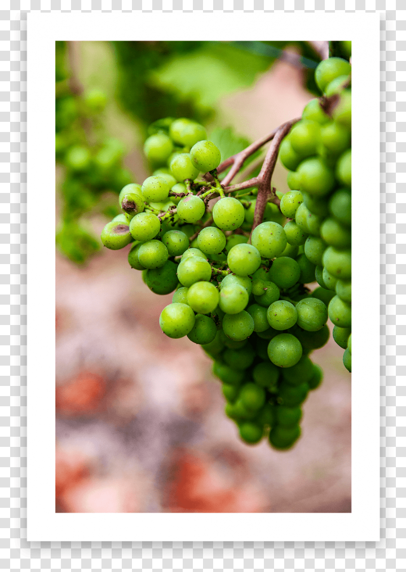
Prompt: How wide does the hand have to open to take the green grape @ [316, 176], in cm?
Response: 1.4 cm.

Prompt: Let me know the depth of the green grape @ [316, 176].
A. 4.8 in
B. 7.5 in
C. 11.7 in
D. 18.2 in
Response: B

